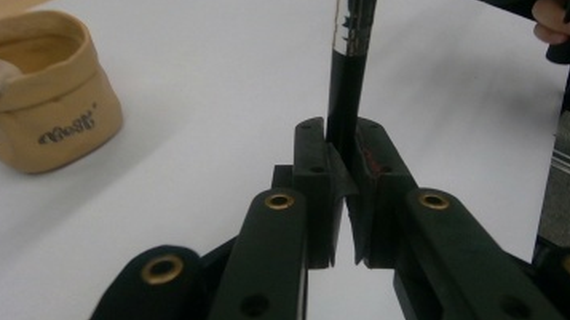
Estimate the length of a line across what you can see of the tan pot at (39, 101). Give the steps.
True span: about 9.9 cm
Edges: (5, 17), (68, 163)
Span in the image = sqrt((68 - 5)^2 + (163 - 17)^2) = 159 px
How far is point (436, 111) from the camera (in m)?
0.32
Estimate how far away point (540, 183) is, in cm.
27.8
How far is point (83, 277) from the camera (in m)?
0.20
